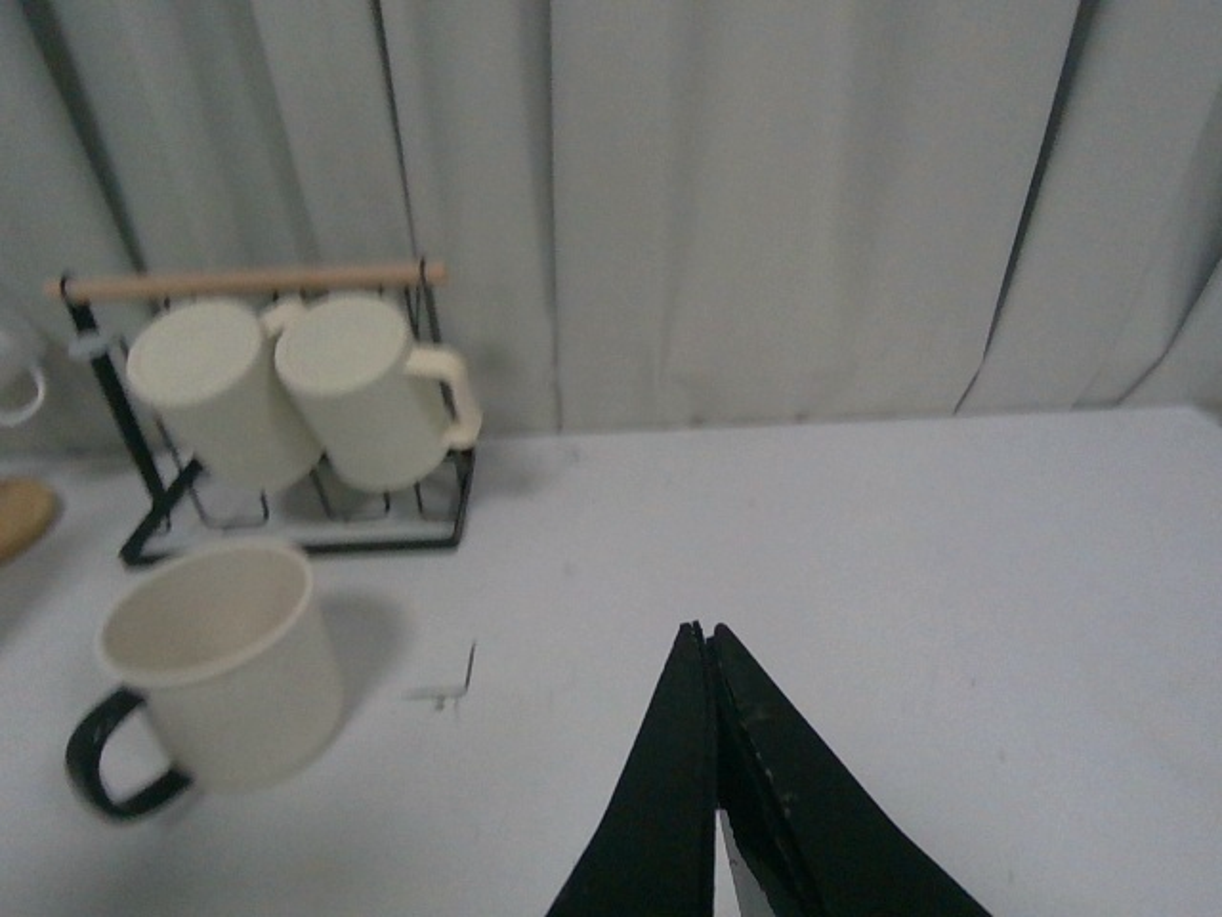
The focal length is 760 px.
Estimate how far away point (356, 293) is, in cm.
48.3
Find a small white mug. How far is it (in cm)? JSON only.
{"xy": [201, 367], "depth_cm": 41.0}
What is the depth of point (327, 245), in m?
0.51
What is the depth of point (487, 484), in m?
0.58
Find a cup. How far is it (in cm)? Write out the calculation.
Pixel: (218, 644)
Endpoints: (163, 564), (220, 792)
Span in the image = √((220 - 163)² + (792 - 564)²) = 235 px
Physical span ≈ 11.3 cm
Depth = focal length × physical span / span in the image = 760 × 11.3 / 235 = 36.5 cm
